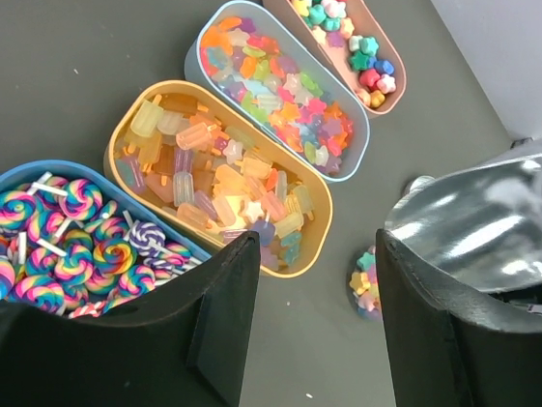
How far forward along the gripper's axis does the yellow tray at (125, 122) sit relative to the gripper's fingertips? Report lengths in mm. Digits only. 121
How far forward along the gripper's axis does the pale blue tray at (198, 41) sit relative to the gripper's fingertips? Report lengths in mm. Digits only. 203
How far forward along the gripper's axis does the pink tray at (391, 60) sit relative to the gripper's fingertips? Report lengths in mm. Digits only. 332
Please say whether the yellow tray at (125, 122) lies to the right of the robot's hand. No.
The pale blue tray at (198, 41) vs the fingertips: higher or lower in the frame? Higher.
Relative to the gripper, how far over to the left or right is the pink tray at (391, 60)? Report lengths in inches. right 3.5
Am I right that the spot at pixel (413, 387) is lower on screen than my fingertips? Yes.
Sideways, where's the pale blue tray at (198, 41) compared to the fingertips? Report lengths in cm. left 9.6
